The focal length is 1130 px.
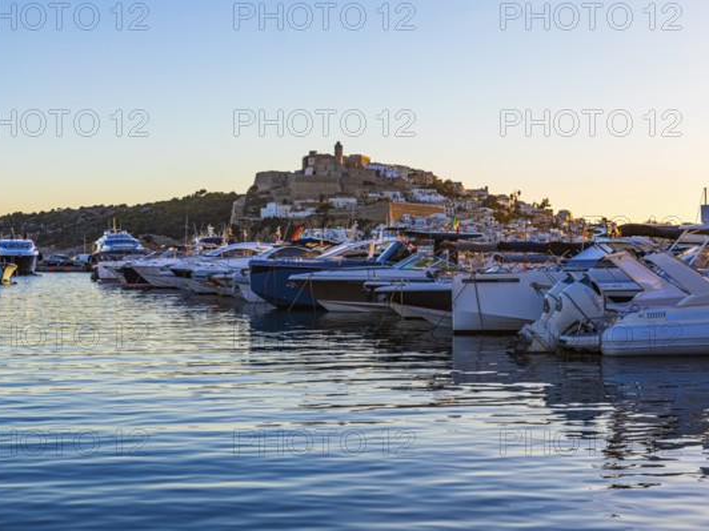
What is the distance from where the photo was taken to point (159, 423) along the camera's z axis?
41.0 ft

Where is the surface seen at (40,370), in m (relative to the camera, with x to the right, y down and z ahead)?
(-4.98, 1.67, 17.90)

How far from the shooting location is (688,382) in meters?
16.1

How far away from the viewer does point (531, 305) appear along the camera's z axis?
969 inches

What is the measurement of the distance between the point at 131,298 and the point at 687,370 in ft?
104

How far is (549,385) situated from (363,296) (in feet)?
54.6

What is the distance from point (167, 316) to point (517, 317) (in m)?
12.6

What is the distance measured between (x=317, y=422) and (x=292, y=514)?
166 inches

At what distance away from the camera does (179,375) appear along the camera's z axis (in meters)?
17.3

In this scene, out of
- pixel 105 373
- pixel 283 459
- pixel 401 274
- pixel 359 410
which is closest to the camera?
pixel 283 459

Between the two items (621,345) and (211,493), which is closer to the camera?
(211,493)

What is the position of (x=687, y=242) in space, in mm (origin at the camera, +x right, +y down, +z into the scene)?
(7348, -501, 24831)

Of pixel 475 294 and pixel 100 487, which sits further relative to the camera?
pixel 475 294

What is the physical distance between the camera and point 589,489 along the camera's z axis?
9.22 meters

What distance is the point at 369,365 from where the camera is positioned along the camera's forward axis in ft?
62.4

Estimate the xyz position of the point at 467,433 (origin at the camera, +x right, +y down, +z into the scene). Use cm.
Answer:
(119, 177, 1186)

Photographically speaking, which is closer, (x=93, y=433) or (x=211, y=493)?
(x=211, y=493)

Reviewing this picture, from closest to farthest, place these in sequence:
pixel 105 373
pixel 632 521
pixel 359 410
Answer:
1. pixel 632 521
2. pixel 359 410
3. pixel 105 373

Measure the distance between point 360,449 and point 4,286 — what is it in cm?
5896

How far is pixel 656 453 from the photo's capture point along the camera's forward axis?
1077cm

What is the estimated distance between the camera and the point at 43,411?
1340cm

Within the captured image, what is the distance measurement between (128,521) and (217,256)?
133ft

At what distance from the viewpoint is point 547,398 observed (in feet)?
48.2
